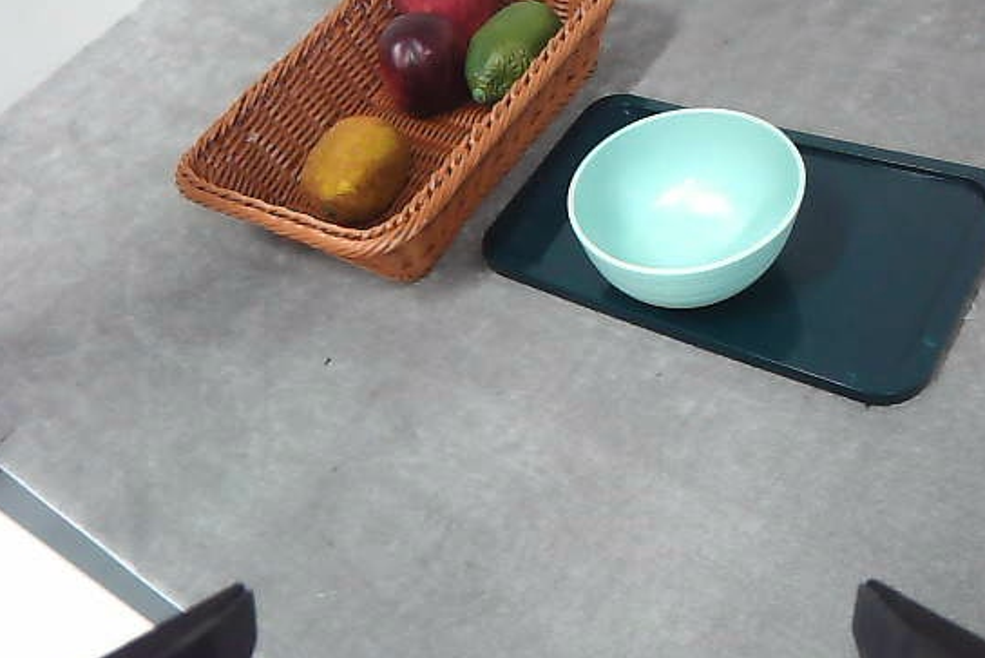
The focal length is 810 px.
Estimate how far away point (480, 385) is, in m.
0.449
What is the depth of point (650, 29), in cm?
59.2
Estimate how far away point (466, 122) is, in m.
0.561
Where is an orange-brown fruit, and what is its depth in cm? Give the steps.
Location: (355, 169)
Edges: (317, 142), (396, 198)
Size in the image = sqrt((396 - 317)^2 + (198 - 142)^2) = 97 px
Actual size ≈ 5.8 cm
Distance = focal length * actual size / size in the image = 810 * 5.8 / 97 = 48.4 cm
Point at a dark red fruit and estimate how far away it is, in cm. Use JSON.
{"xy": [419, 60], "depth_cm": 53.0}
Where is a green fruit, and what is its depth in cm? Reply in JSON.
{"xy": [513, 46], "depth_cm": 51.7}
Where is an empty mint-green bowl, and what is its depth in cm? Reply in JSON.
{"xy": [685, 203], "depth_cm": 47.1}
